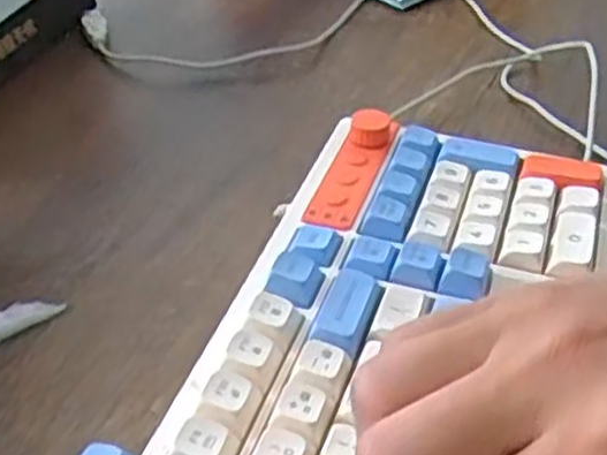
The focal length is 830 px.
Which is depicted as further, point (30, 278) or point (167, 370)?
point (30, 278)

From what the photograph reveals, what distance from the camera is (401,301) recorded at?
1.001 feet

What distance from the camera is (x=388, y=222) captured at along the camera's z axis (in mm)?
333

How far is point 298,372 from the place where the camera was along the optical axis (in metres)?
0.27

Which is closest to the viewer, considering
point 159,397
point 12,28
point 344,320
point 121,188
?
point 344,320

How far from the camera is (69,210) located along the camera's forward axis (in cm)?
42.3

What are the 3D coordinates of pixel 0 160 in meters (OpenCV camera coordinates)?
(-0.163, -0.036, 0.462)

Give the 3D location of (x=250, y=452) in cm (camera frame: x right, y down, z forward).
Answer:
(-1.6, 6.9, 25.7)

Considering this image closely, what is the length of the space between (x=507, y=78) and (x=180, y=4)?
29.3cm

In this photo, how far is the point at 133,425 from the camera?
12.18 inches

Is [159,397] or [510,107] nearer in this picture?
[159,397]

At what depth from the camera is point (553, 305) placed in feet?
0.62

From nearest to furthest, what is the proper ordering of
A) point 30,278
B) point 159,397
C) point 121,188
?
point 159,397 < point 30,278 < point 121,188

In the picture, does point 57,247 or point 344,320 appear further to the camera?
point 57,247

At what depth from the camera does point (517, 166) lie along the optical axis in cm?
36.7

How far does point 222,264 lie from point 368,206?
8.0 centimetres

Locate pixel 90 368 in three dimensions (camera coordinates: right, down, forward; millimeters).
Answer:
(-83, 55, 333)

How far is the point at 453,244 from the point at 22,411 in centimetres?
17.6

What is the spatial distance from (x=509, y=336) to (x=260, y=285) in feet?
0.44

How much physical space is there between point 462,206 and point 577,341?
176 millimetres

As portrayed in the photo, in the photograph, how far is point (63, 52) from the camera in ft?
1.85

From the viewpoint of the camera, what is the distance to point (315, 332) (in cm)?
28.5
